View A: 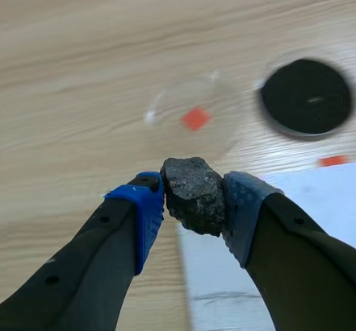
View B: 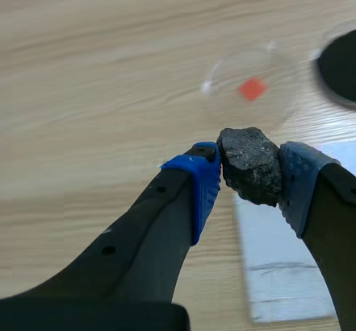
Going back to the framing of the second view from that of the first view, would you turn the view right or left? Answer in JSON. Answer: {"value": "left"}
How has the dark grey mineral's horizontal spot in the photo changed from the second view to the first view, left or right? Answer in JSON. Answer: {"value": "left"}
